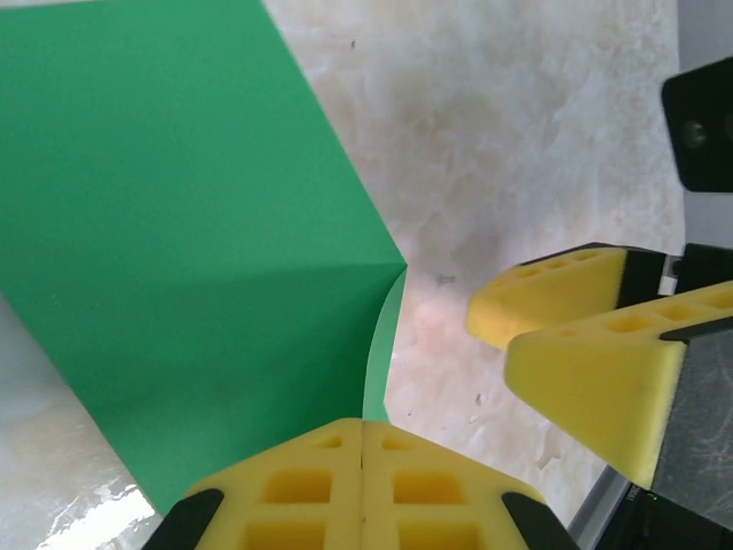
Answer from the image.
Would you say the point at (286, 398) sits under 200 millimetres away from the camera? yes
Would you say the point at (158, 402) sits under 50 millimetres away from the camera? no
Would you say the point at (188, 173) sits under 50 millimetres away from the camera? no
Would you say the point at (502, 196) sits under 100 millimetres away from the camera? no
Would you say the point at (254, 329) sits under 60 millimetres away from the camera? no
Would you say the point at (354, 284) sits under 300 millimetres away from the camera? yes
